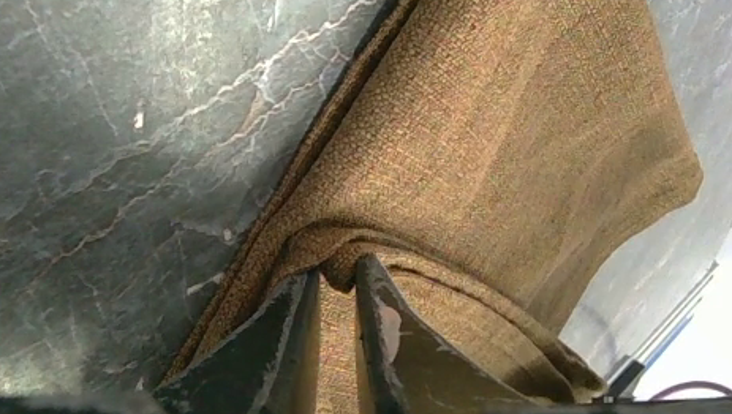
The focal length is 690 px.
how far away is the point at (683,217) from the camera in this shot ~0.480 m
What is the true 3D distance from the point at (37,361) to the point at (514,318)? ~0.176 m
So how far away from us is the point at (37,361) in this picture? ~0.112 m
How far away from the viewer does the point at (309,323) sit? ~0.113 m
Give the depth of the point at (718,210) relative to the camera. ~0.585 m
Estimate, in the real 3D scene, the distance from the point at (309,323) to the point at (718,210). ~0.562 m
